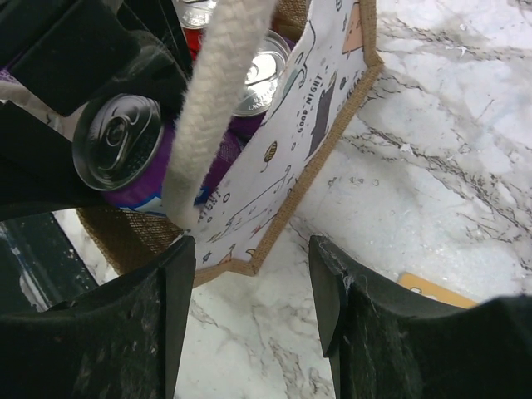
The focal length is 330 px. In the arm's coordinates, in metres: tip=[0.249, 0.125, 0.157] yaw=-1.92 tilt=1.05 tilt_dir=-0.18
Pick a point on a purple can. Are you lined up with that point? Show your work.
Purple can: at (268, 64)
Where the gripper would land if lowered straight down: (304, 244)
Error right in the picture ≈ 0.003 m
Error up in the picture ≈ 0.100 m
Picture right, in the arm's axes = (cos(yaw), sin(yaw)) = (cos(-1.92), sin(-1.92)) = (-0.342, -0.940)
Picture up, in the arm's axes = (-sin(yaw), cos(yaw)) = (0.940, -0.342)
Move = error right × picture right + error up × picture up = 0.003 × (-0.342, -0.940) + 0.100 × (0.940, -0.342) = (0.093, -0.037) m
New position = tip + move = (0.249, 0.125) + (0.093, -0.037) = (0.342, 0.088) m
Distance to move = √(0.093² + (-0.037)²) = 0.100 m
Lined up (within 0.02 m)? 0.100 ≥ 0.02, so no
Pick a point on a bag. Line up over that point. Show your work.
Bag: at (335, 64)
Where the gripper would land if lowered straight down: (304, 244)
Error right in the picture ≈ 0.038 m
Error up in the picture ≈ 0.106 m
Picture right, in the arm's axes = (cos(yaw), sin(yaw)) = (cos(-1.92), sin(-1.92)) = (-0.342, -0.940)
Picture up, in the arm's axes = (-sin(yaw), cos(yaw)) = (0.940, -0.342)
Move = error right × picture right + error up × picture up = 0.038 × (-0.342, -0.940) + 0.106 × (0.940, -0.342) = (0.087, -0.072) m
New position = tip + move = (0.249, 0.125) + (0.087, -0.072) = (0.336, 0.053) m
Distance to move = √(0.087² + (-0.072)²) = 0.113 m
Lined up before moving (within 0.02 m)? 0.113 ≥ 0.02, so no
